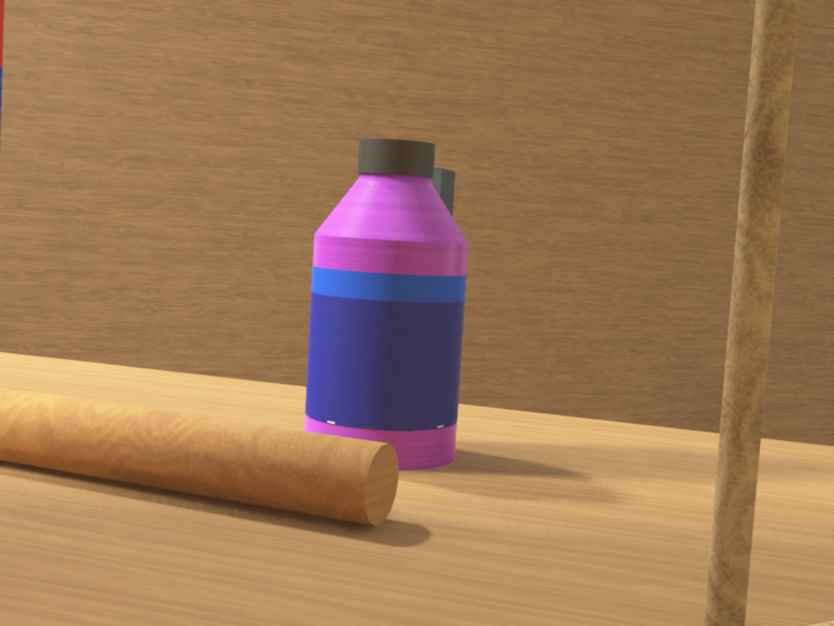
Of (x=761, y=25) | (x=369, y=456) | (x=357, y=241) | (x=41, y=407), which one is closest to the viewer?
(x=761, y=25)

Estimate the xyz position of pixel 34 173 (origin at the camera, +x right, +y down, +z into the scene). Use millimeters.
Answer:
(-1226, -448, 3487)

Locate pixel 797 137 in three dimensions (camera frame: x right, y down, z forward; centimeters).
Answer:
(157.6, -72.6, 450.2)

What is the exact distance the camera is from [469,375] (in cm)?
408.9

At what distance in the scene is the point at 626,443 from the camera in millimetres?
485

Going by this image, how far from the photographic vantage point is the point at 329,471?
0.321 meters

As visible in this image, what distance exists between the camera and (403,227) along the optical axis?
0.401m

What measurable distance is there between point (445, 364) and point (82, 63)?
11.089ft

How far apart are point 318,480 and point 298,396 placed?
23.9 cm

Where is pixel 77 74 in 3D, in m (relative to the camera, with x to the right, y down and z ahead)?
(-1.092, -0.767, 3.503)

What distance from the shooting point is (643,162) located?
13.973 feet

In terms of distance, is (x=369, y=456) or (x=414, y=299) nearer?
(x=369, y=456)

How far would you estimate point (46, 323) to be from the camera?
354.5 centimetres

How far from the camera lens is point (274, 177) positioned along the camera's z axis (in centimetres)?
375.9

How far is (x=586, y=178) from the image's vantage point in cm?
418.0

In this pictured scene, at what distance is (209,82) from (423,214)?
11.150 ft

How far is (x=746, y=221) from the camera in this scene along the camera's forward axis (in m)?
0.204

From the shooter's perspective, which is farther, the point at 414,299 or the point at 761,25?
the point at 414,299

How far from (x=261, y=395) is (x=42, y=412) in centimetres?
19.6

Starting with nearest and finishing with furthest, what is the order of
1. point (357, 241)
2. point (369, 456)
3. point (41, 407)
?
point (369, 456) → point (41, 407) → point (357, 241)

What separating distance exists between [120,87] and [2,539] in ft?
11.352

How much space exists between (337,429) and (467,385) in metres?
3.697

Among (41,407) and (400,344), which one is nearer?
(41,407)
